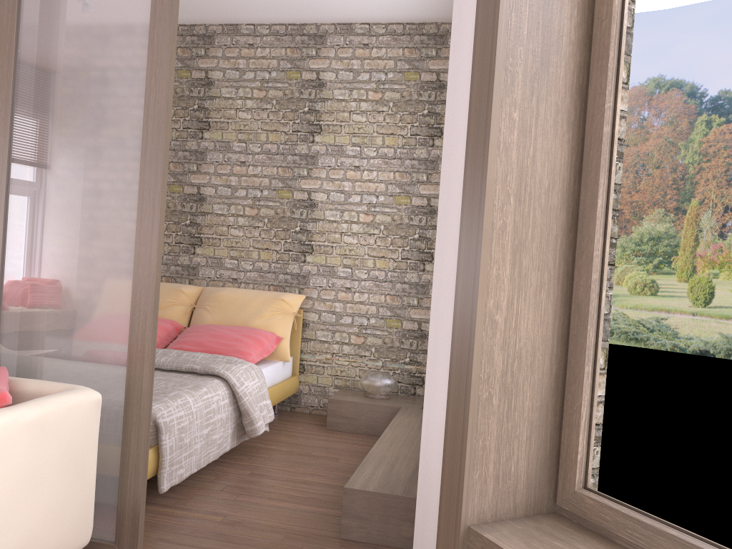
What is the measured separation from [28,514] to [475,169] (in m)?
1.77

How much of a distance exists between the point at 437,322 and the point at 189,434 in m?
1.75

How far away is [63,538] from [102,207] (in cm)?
122

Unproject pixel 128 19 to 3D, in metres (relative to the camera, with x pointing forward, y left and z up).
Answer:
(2.49, 0.93, 1.00)

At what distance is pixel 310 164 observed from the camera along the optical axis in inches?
208

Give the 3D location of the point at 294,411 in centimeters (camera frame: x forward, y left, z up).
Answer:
(531, 60, -115)

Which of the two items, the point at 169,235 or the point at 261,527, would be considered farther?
the point at 169,235

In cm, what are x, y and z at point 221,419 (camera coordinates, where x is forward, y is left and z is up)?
(370, 84, -85)

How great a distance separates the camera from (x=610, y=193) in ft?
6.62

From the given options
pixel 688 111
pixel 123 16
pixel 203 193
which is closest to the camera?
pixel 688 111

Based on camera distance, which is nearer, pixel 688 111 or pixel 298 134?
pixel 688 111

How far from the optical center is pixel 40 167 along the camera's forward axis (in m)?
2.57

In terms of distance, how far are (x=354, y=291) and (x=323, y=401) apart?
3.13 feet

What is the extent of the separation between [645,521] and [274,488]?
2.18 m

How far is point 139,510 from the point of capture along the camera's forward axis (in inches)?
97.1

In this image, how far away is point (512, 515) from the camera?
81.1 inches

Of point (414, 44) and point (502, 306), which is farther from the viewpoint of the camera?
point (414, 44)

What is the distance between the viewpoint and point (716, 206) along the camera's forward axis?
1706 mm

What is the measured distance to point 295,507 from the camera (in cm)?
325

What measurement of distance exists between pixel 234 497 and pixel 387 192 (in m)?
2.72

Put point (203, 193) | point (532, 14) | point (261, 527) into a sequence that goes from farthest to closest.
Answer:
point (203, 193)
point (261, 527)
point (532, 14)

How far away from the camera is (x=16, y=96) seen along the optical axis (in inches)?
102

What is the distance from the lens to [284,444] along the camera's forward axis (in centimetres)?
433
